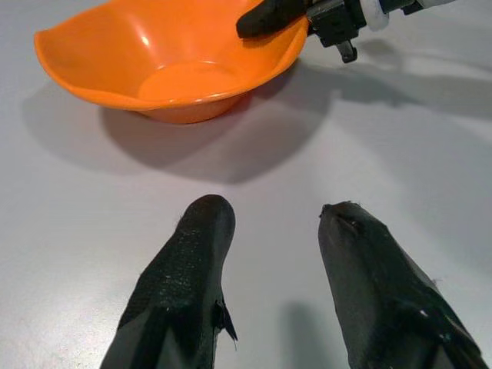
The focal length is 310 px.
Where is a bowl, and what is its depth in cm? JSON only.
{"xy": [170, 62], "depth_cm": 29.9}
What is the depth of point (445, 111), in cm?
24.0
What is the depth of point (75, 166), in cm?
21.4
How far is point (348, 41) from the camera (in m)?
0.251
